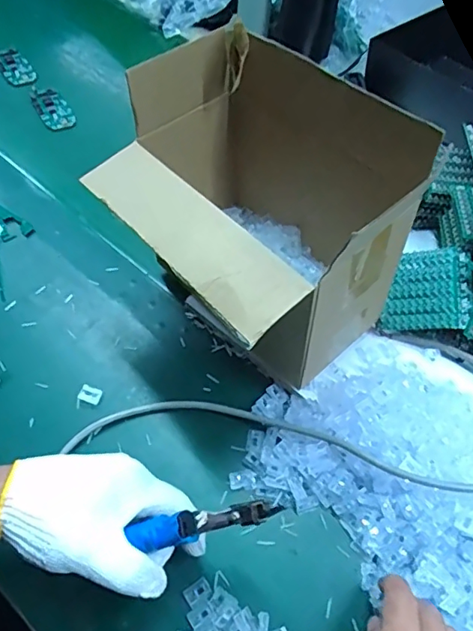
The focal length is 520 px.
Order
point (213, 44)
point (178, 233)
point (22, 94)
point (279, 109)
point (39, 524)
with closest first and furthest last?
1. point (39, 524)
2. point (178, 233)
3. point (213, 44)
4. point (279, 109)
5. point (22, 94)

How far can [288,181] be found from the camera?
1.921ft

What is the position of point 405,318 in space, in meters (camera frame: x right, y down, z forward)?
(0.177, 0.003, 0.547)

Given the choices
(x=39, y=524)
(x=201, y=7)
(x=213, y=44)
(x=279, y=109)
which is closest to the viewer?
(x=39, y=524)

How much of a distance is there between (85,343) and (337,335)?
0.257 meters

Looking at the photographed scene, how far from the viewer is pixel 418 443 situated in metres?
0.452

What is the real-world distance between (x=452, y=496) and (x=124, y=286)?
0.388 metres

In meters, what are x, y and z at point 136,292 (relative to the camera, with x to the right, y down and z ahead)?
(-0.113, -0.026, 0.589)

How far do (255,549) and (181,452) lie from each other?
0.353 ft

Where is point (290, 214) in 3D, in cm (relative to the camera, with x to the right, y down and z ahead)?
(6.3, -11.9, 61.2)

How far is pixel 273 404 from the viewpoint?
51.4cm

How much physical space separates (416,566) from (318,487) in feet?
0.324

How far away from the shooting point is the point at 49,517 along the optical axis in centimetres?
34.9

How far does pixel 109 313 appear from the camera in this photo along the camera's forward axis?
0.569 meters

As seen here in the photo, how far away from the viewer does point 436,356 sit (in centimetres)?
54.4

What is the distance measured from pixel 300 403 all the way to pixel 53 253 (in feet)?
1.086

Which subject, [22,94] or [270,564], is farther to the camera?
[22,94]

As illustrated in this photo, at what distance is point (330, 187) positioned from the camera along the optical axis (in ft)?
1.896

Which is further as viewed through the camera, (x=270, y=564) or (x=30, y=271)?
(x=30, y=271)

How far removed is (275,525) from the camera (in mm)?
457

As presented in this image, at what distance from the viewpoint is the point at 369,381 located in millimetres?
504

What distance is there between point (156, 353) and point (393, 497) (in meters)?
0.267

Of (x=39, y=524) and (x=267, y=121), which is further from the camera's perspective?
(x=267, y=121)
